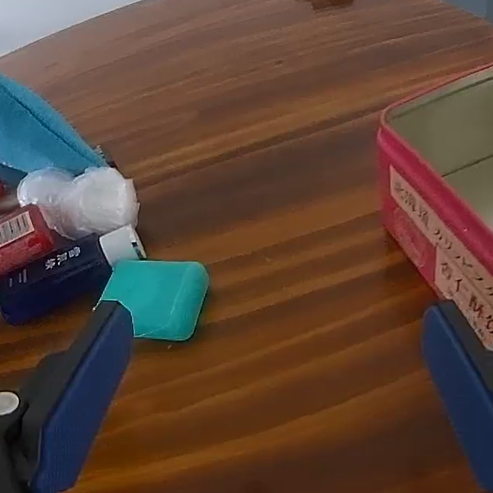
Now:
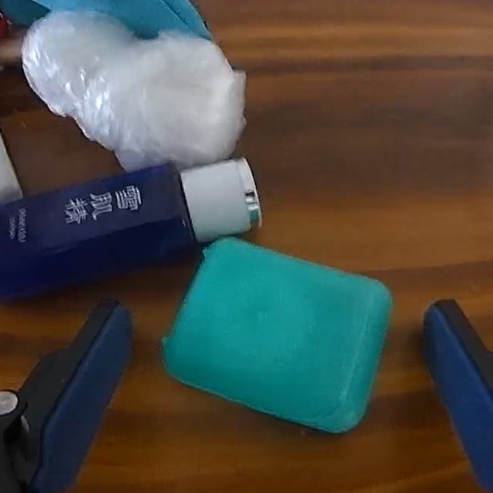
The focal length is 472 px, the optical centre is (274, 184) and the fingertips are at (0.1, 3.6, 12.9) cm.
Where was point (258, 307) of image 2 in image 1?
[133, 288]
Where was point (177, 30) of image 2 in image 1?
[93, 166]
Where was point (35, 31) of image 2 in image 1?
[22, 184]
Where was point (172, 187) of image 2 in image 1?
[94, 244]
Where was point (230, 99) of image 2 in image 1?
[127, 194]
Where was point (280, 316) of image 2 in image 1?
[144, 289]
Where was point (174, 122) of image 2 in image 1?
[100, 211]
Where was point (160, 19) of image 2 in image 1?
[81, 163]
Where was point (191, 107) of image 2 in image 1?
[107, 202]
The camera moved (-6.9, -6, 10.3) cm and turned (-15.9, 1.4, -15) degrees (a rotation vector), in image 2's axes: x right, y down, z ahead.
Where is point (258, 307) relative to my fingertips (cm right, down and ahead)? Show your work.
Match in image 1: (133, 288)
Lens distortion: small
With the camera's turn undone = (133, 288) rotated by (15.9, -1.4, 15) degrees = (117, 116)
Disparity in y = 116 - 307 = -191 px
Pixels from centre = 116 - 184 = -68 px
Depth = (focal length * move down - pixels from centre * move ahead) / disparity = (472 * (-6) - (-68) * 10.3) / (-191) = (-2832 - (-700.4)) / (-191) = -2131.6 / (-191) = 11.2 cm
Right of the camera = (x - centre x) * depth / focal length = (258 - 274) * 11.2 / 472 = -0.4 cm
Down from the camera = (y - centre y) * depth / focal length = (307 - 184) * 11.2 / 472 = 2.9 cm
Offset = (right, down, depth) - fingertips = (-0.4, 2.9, 11.2) - (0.1, 3.6, 12.9) = (-0.5, -0.7, -1.7) cm
If I closed now, would that point be between the fingertips? maybe
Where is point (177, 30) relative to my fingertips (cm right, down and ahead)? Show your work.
Match in image 1: (93, 166)
Lens distortion: too large to triangulate
Depth ~ 14.3 cm
Right of the camera ~ -3.1 cm
Down from the camera ~ -4.9 cm
Offset = (right, down, depth) - fingertips = (-3.1, -4.9, 14.3) - (0.1, 3.6, 12.9) = (-3.2, -8.5, 1.4) cm
If I closed now, would that point be between the fingertips? no
